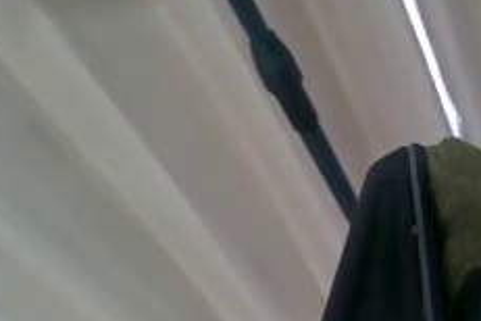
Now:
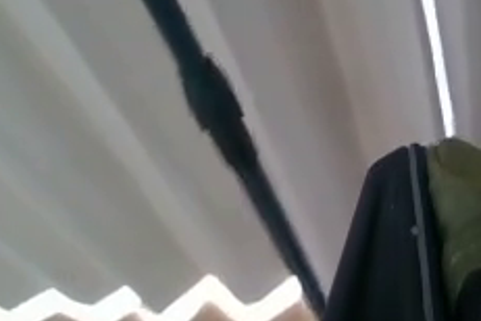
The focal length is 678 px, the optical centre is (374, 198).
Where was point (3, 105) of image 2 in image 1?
[62, 219]
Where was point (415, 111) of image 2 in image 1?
[424, 130]
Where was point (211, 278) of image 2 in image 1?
out of view
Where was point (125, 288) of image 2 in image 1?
out of view
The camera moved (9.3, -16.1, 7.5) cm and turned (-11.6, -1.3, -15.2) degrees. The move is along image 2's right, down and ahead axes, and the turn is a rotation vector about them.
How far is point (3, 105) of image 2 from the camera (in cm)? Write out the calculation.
In image 1: (62, 219)
Lens distortion: small
Corrected for the turn = (62, 219) rotated by (11.6, 1.3, 15.2) degrees = (96, 0)
Parallax in y = 0 − 105 = -105 px
Pixels from centre = 0 − 198 = -198 px
Depth = (focal length × move down − pixels from centre × move ahead) ÷ parallax = (678 × (-16.1) − (-198) × 7.5) ÷ (-105) = (-10915.8 − (-1485)) ÷ (-105) = -9430.8 ÷ (-105) = 89.8 cm
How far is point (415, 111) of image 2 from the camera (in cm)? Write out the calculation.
In image 1: (424, 130)
Lens distortion: small
Corrected for the turn = (424, 130) rotated by (11.6, 1.3, 15.2) degrees = (477, 6)
Parallax in y = 6 − 111 = -105 px
Pixels from centre = 6 − 198 = -192 px
Depth = (focal length × move down − pixels from centre × move ahead) ÷ parallax = (678 × (-16.1) − (-192) × 7.5) ÷ (-105) = (-10915.8 − (-1440)) ÷ (-105) = -9475.8 ÷ (-105) = 90.2 cm
